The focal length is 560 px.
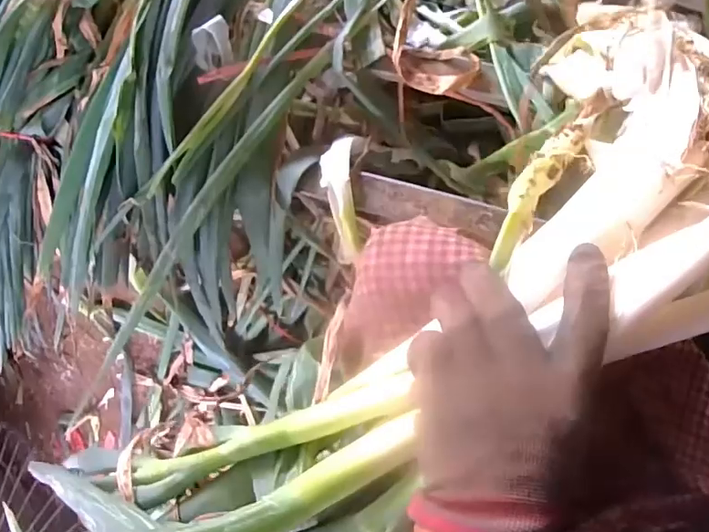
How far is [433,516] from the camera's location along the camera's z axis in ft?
0.848

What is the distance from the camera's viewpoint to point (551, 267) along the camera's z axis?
0.304 metres

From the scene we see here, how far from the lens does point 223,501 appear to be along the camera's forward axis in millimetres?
361

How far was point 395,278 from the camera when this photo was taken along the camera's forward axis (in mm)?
357

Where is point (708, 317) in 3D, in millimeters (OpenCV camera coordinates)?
(197, 28, 268)

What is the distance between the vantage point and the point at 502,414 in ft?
0.824

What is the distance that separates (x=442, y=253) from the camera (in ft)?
1.157

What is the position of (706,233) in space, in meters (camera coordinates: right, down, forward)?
(0.178, -0.019, 0.245)

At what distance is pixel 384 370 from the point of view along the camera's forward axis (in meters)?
0.335

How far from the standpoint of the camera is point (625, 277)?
0.267 m

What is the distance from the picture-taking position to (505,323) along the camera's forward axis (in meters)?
0.272
